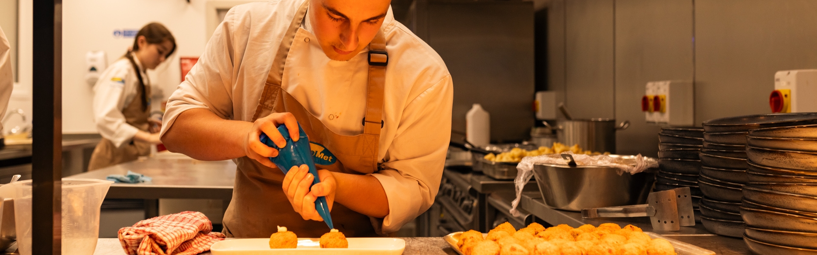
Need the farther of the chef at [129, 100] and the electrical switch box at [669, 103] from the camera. The chef.
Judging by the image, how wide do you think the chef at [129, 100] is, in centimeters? Approx. 39.4 centimeters.
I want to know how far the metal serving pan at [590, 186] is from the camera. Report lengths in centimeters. Approx. 186.5 centimeters.
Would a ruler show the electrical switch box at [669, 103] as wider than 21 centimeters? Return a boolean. False
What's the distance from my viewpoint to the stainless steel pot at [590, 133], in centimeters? Approx. 285.3 centimeters.
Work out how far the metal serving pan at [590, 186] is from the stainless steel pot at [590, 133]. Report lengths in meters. Approx. 1.029 meters.
